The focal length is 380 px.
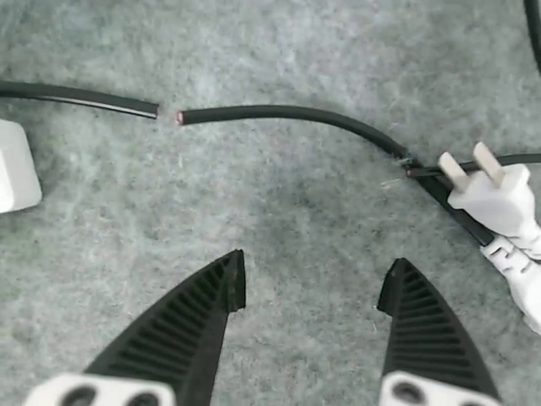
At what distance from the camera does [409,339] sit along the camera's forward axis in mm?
90

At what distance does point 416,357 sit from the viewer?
3.36 inches

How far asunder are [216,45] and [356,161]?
6.5 centimetres

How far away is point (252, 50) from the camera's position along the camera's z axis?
0.136 meters

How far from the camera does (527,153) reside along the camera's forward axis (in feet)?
0.471

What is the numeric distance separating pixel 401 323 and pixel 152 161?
0.098 meters

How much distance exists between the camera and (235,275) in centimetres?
11.4

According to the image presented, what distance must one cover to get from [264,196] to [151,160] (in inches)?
1.68

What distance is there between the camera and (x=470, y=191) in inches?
5.23

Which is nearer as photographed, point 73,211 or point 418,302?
point 418,302

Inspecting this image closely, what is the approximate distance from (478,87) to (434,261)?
0.067m

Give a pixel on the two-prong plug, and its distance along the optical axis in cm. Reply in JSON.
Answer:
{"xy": [486, 187], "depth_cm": 12.8}

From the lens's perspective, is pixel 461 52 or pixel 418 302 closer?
pixel 418 302

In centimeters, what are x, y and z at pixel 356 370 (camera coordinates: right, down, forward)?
(3.0, 6.5, 14.9)

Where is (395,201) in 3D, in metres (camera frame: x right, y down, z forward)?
(0.044, -0.001, 0.143)

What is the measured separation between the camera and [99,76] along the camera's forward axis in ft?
0.440

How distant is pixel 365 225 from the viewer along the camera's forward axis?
144 millimetres
